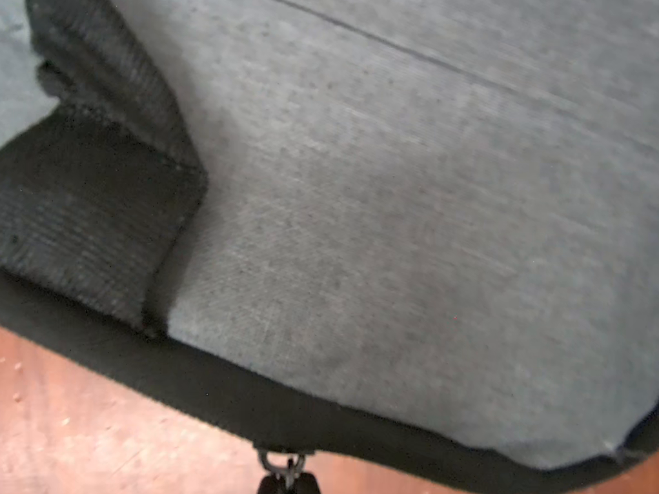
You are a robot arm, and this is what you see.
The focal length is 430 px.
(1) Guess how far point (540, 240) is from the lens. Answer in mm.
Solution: Its depth is about 99 millimeters.
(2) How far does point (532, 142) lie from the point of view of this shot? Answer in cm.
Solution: Roughly 9.8 centimeters from the viewpoint.
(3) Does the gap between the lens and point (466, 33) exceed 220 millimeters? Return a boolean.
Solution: False
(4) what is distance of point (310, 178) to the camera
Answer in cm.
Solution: Looks like 9.3 centimeters.
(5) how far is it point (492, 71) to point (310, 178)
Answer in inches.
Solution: Approximately 1.7 inches.
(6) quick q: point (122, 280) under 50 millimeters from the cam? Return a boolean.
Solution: False
